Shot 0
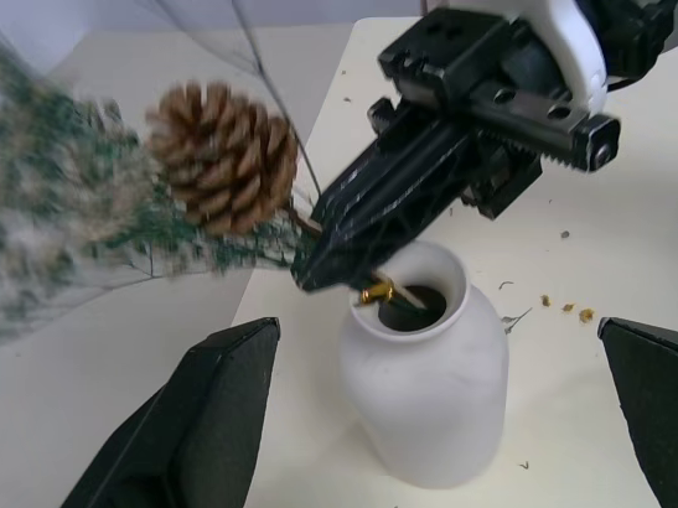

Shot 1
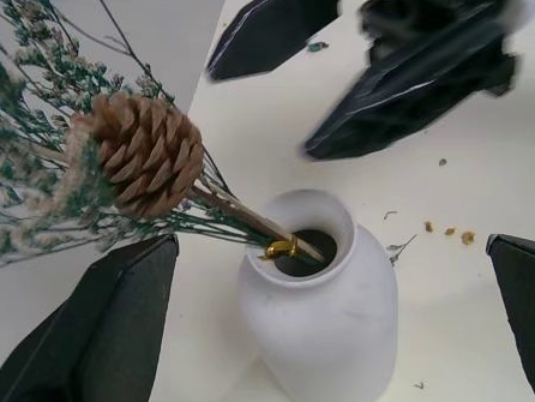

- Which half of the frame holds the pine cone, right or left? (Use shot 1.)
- left
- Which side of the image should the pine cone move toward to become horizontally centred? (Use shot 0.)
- right
